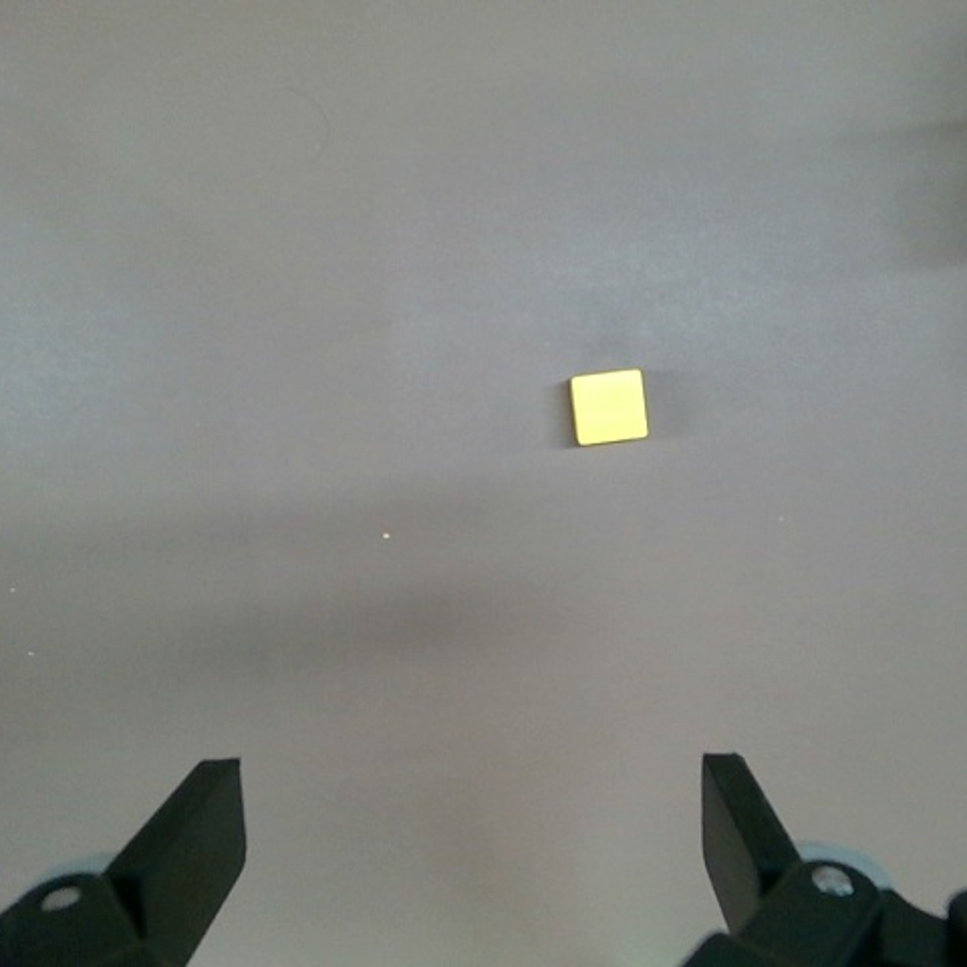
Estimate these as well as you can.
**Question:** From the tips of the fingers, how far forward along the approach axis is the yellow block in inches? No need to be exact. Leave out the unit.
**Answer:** 16

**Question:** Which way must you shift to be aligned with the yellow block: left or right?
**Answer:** right

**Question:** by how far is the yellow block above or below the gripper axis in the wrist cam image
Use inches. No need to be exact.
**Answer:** up by 3

